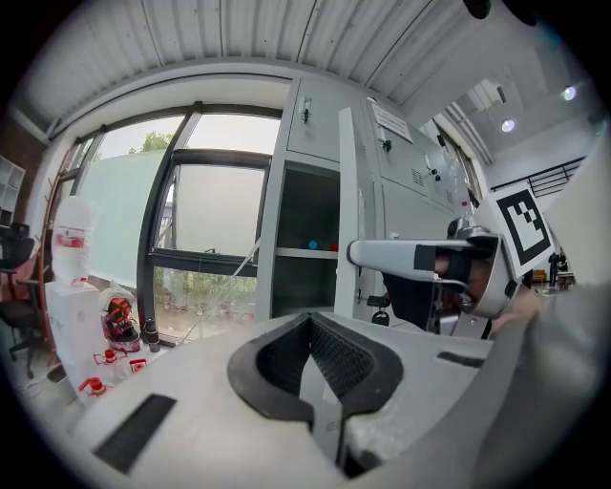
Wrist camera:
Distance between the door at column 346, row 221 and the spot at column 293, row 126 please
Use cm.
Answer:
35.9cm
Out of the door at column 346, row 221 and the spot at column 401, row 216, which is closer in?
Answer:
The door at column 346, row 221
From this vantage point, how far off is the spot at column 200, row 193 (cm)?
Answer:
99.2cm
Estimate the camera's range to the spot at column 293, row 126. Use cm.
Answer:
33.6cm
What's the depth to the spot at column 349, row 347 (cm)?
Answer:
6.5cm
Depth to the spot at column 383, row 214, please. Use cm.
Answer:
37.6cm
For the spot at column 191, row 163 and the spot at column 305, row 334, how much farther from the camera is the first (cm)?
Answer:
82.2cm
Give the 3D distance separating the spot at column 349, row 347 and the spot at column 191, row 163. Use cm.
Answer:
148.4cm
